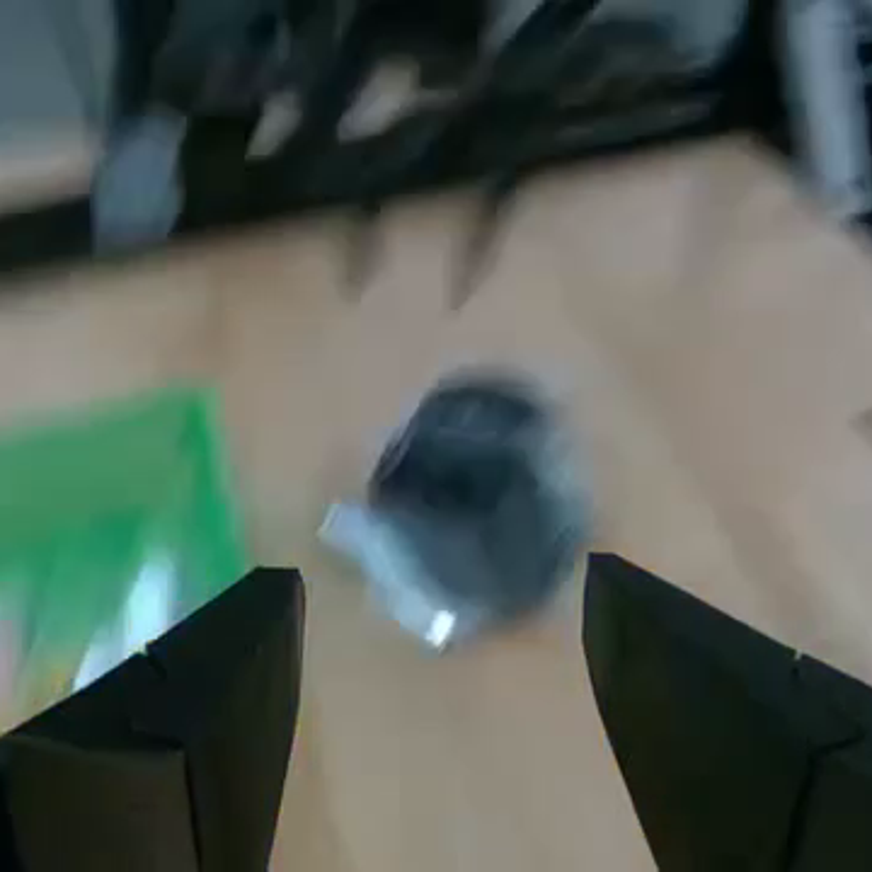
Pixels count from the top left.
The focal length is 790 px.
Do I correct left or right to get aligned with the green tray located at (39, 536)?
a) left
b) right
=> a
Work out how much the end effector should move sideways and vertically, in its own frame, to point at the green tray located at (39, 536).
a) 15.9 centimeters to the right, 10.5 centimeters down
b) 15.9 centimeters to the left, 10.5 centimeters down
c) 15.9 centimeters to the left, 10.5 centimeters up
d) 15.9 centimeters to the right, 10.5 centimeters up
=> b
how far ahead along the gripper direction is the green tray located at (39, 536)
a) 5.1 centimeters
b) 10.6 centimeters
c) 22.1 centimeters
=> c
